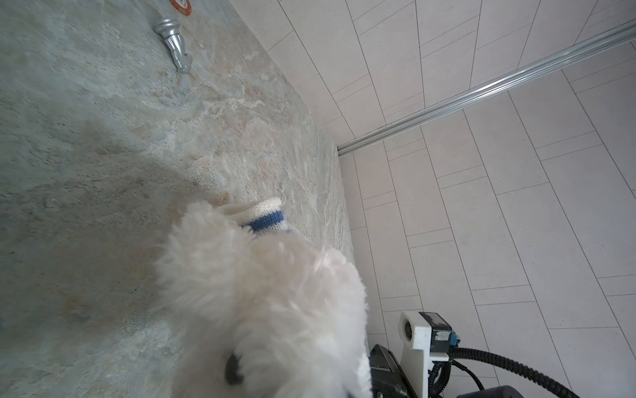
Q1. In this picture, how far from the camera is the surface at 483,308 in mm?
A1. Estimated at 607 millimeters.

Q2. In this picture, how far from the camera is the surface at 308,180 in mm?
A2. Estimated at 553 millimeters.

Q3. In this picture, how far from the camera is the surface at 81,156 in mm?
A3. Estimated at 178 millimeters.

